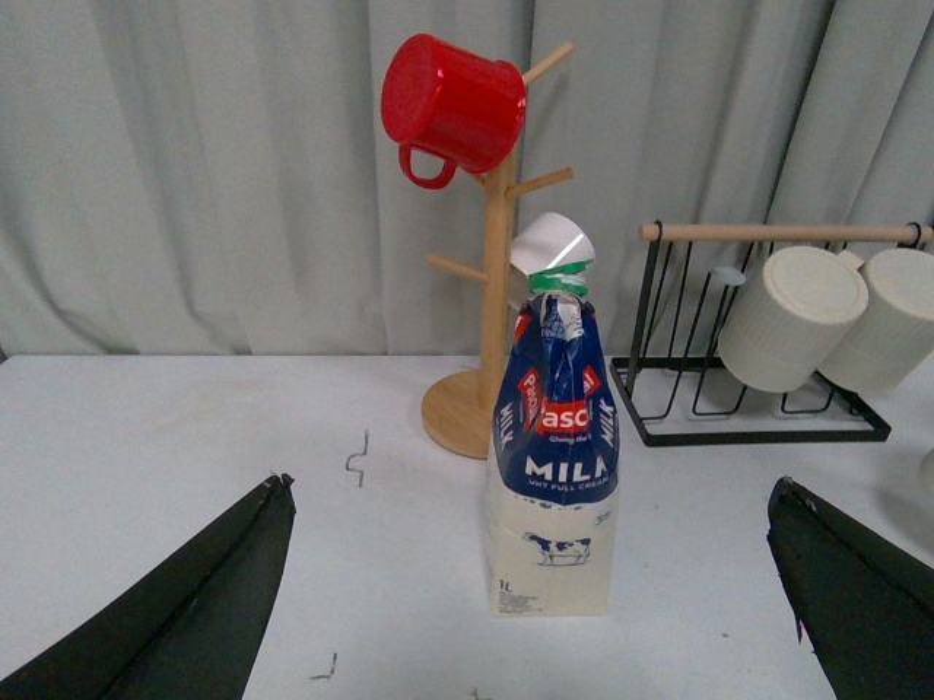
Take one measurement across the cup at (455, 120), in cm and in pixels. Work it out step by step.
Actual size ~ 8.9 cm
Endpoints: (381, 95), (514, 141)
Size in the image = sqrt((514 - 381)**2 + (141 - 95)**2) = 141 px
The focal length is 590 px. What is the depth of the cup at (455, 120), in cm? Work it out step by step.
Distance = focal length * actual size / size in the image = 590 * 8.9 / 141 = 37.2 cm
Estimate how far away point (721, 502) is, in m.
0.453
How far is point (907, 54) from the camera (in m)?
0.450
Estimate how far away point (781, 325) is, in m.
0.427
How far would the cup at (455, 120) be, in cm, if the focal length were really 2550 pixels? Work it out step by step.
Distance = focal length * actual size / size in the image = 2550 * 8.9 / 141 = 161.0 cm
